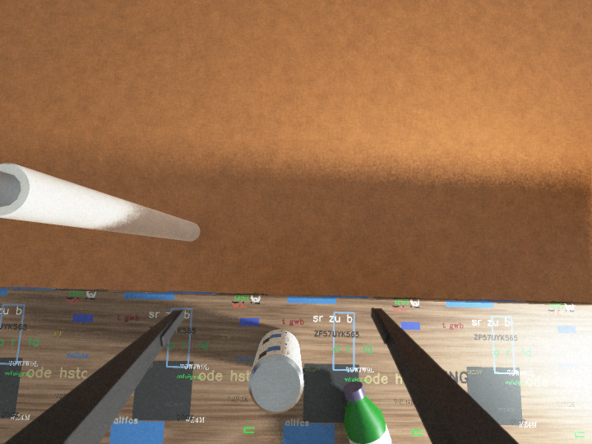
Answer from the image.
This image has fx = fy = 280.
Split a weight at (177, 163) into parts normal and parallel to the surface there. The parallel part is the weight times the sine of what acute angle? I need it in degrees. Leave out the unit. 0
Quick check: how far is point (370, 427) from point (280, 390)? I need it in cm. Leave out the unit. 16.0
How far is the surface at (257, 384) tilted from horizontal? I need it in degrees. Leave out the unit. 0
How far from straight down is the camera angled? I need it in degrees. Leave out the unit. 7
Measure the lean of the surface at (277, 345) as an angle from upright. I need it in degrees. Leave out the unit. 0
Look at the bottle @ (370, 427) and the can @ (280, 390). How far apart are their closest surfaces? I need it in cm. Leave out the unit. 7.6
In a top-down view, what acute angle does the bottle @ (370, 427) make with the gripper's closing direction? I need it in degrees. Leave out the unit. 73
